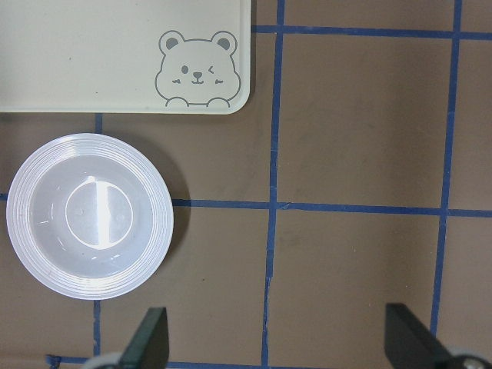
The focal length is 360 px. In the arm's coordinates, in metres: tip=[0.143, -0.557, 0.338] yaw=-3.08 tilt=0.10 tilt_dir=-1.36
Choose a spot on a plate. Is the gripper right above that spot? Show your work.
Plate: pixel (88, 214)
Going straight down, the gripper lands at: (260, 222)
Offset right in the picture ≈ -0.239 m
Offset up in the picture ≈ 0.016 m
Picture right, in the arm's axes = (cos(yaw), sin(yaw)) = (cos(-3.08), sin(-3.08)) = (-0.998, -0.062)
Picture up, in the arm's axes = (-sin(yaw), cos(yaw)) = (0.062, -0.998)
Move = offset right · picture right + offset up · picture up = -0.239 · (-0.998, -0.062) + 0.016 · (0.062, -0.998) = (0.240, -0.001) m
Target = tip + move = (0.143, -0.557) + (0.240, -0.001) = (0.383, -0.558) m
Length of the move = √(0.240² + (-0.001)²) = 0.240 m
Lined up (within 0.02 m)? 0.240 ≥ 0.02, so no
